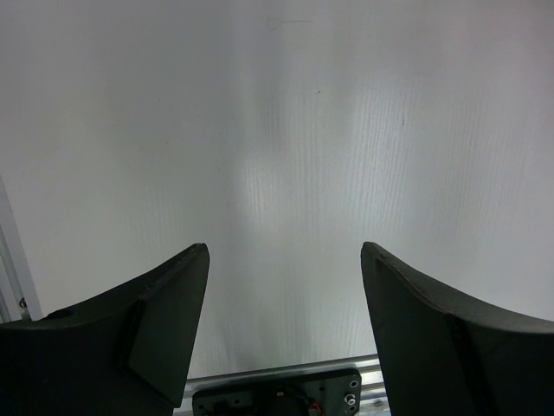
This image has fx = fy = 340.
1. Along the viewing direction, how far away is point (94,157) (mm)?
It's roughly 282 millimetres from the lens.
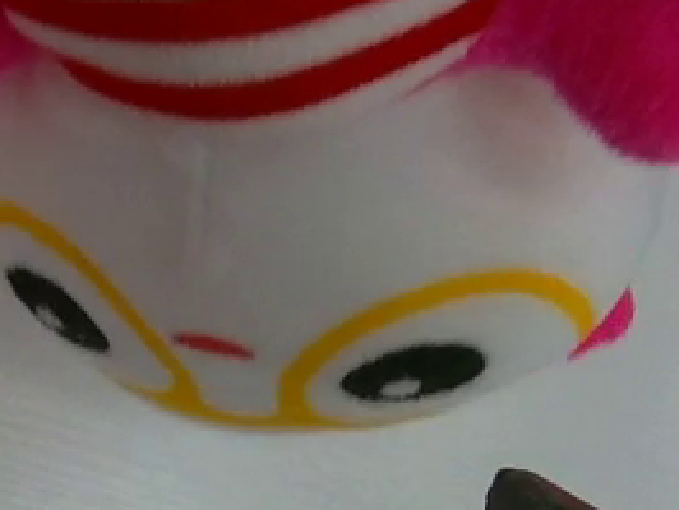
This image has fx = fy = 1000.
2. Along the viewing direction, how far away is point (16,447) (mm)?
It's roughly 253 millimetres from the lens.
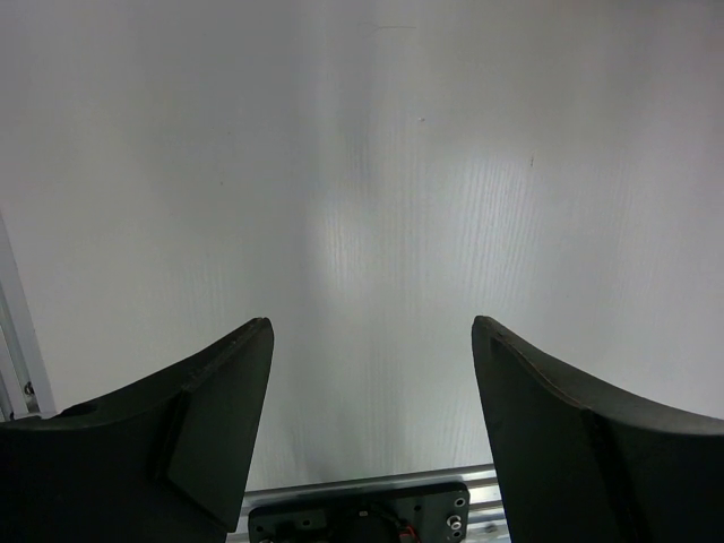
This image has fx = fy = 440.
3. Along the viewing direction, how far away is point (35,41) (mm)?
It's roughly 245 millimetres from the lens.
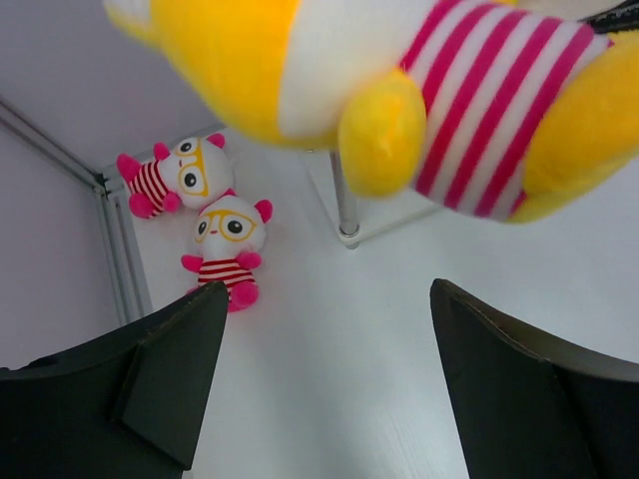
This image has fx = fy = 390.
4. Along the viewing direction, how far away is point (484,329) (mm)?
It's roughly 96 millimetres from the lens.
